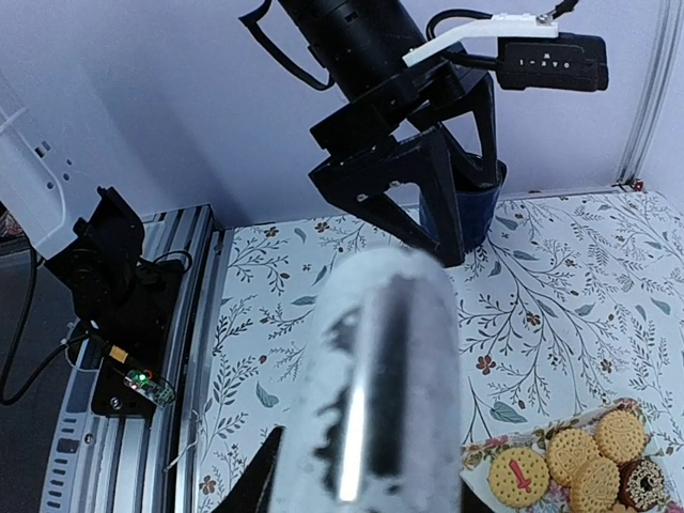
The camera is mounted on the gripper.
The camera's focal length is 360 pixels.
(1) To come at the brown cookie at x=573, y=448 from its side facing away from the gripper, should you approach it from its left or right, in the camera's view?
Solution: right
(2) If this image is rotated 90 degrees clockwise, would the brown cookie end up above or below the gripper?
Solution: below
